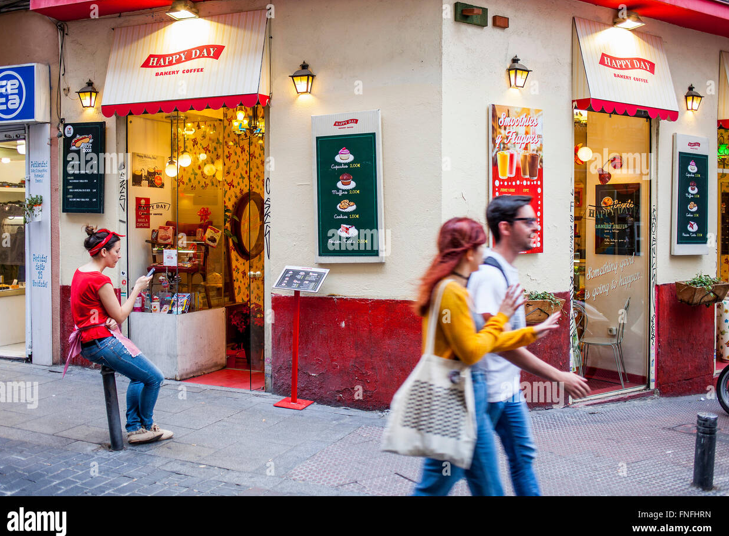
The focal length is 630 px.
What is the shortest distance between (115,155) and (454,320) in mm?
7007

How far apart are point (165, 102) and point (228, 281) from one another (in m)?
2.77

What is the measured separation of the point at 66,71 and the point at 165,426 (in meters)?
5.53

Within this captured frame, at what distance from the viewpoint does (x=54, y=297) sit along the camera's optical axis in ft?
29.7

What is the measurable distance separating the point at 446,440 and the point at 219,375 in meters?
6.08

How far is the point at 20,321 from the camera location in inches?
402

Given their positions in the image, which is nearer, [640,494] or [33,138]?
[640,494]

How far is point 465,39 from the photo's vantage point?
683 centimetres

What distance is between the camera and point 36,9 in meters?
8.29

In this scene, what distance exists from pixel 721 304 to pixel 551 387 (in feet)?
13.6

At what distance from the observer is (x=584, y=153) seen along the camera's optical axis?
26.8ft

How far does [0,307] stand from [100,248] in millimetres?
5690

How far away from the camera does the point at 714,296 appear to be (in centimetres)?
823

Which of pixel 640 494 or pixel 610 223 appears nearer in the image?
pixel 640 494

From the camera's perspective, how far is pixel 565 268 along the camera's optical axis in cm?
747

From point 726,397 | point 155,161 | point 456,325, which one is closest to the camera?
point 456,325

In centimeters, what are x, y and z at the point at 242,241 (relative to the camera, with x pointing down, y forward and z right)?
(-38, 917, -179)

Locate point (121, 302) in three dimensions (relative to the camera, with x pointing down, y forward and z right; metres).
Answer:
(0.47, 8.55, -3.33)

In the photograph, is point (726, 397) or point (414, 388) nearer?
point (414, 388)

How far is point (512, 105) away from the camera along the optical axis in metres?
7.14

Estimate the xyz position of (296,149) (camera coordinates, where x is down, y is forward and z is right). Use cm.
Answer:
(-140, 740, -81)

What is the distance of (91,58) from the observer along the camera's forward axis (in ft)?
28.5

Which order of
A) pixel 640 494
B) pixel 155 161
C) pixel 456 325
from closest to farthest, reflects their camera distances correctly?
1. pixel 456 325
2. pixel 640 494
3. pixel 155 161
